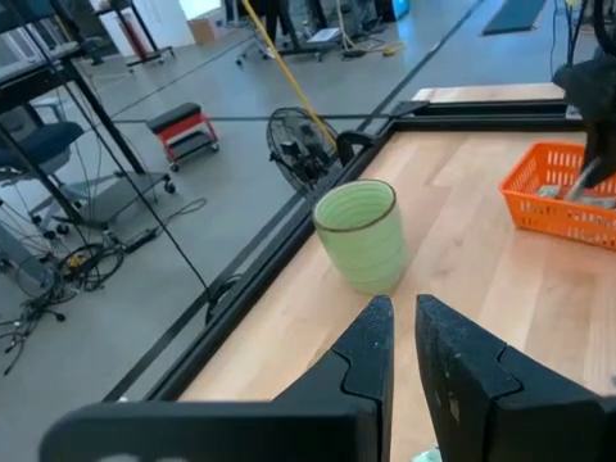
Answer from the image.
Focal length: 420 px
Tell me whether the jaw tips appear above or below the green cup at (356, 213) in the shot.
below
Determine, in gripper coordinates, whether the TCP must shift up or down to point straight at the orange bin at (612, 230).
down
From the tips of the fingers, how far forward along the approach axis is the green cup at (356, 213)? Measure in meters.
0.335 meters
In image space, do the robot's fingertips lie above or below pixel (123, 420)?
above
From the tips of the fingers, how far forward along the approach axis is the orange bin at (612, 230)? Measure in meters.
0.281 meters
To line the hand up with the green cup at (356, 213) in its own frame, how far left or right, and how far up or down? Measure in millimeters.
left 17 millimeters, then down 76 millimeters
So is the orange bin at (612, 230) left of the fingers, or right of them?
right
